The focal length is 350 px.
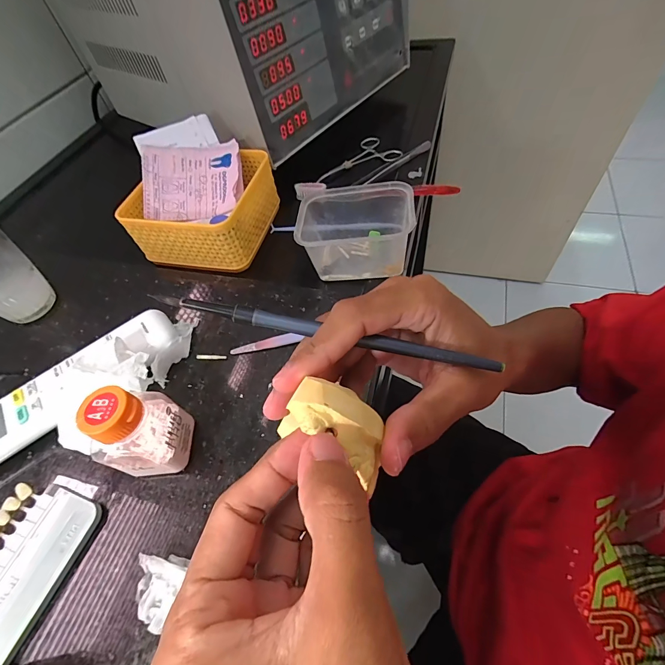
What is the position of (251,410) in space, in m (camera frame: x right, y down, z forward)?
(-0.061, 0.058, 0.259)

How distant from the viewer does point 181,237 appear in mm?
349

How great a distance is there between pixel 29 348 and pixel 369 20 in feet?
1.865

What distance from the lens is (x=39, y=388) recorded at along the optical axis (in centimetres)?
26.6

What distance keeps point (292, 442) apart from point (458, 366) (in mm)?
87

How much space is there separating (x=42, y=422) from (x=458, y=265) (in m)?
1.227

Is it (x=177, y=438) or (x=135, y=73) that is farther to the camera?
(x=135, y=73)

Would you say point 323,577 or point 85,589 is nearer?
point 323,577

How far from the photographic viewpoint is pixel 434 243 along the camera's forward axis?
3.939 feet

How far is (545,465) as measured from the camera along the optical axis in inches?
16.86

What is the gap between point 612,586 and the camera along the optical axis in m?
0.254

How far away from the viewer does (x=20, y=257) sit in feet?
1.066

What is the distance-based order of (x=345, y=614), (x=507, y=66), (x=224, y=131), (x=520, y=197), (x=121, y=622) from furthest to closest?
1. (x=520, y=197)
2. (x=507, y=66)
3. (x=224, y=131)
4. (x=121, y=622)
5. (x=345, y=614)

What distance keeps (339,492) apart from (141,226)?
1.131 ft

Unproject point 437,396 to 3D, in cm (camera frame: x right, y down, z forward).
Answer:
(4.7, 2.9, 15.6)

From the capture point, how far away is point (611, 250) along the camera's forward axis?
1.355 metres

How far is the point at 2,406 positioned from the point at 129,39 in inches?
17.69

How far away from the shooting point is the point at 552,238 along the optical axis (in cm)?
111.2

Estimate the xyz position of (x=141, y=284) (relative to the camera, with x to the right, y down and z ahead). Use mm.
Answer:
(-193, -48, 350)

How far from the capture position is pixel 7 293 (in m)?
0.312

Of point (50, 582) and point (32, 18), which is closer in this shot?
point (50, 582)

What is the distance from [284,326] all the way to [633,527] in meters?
0.265

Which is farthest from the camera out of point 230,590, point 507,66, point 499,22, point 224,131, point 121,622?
point 507,66
